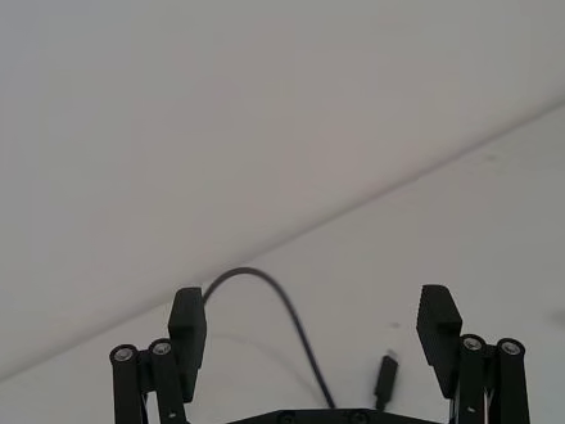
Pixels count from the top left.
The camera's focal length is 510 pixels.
Input: the depth at the spot at pixel <376, 276>?
Output: about 441 millimetres
Input: Need the farther of the spot at pixel <482, 129> and the spot at pixel <62, 338> from the camera.
Output: the spot at pixel <482, 129>
Input: How far from the camera would you say the spot at pixel <91, 244> is?
Output: about 404 millimetres
Input: How far into the scene is the spot at pixel <67, 379>, counting from the camera?
Output: about 391 millimetres
Input: Tell me the distance between the spot at pixel <347, 351> and the spot at pixel <91, 244>.
Output: about 217 millimetres
Input: Any idea how far the spot at pixel <482, 129> is from the spot at pixel <62, 338>?
Output: about 538 millimetres
Input: Which is further into the scene, the spot at pixel <347, 351> or the spot at pixel <335, 23>?
Output: the spot at pixel <335, 23>
